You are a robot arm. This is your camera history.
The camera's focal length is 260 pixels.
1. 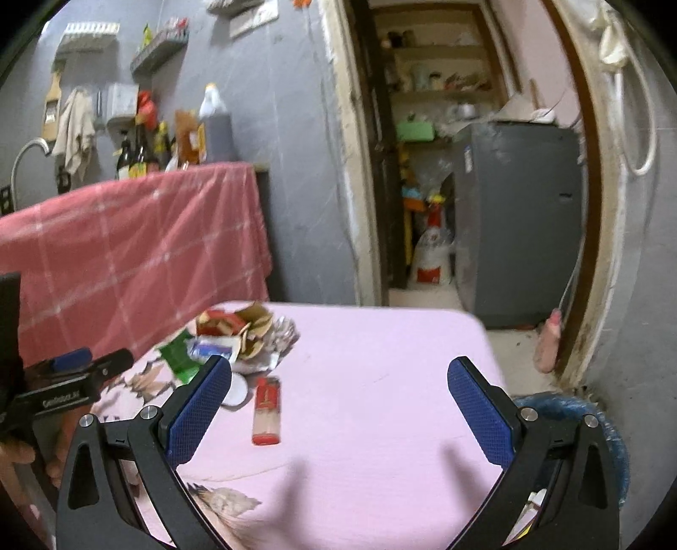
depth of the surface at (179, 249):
382 millimeters
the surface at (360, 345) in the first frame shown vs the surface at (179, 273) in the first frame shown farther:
The surface at (179, 273) in the first frame shown
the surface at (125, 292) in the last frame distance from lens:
286 millimeters
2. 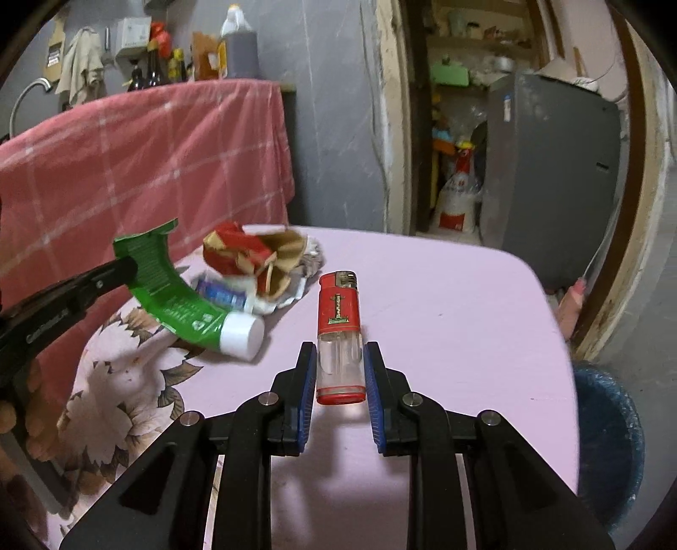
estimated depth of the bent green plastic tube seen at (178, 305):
168 millimeters
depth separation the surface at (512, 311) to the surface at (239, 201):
243 millimeters
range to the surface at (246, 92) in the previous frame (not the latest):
547 millimeters
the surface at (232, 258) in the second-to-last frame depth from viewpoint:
517 millimeters
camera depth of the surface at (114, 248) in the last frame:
131 millimeters
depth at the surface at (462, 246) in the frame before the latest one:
1139 millimeters
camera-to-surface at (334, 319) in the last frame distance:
136 millimeters
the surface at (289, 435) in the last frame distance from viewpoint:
65 millimeters
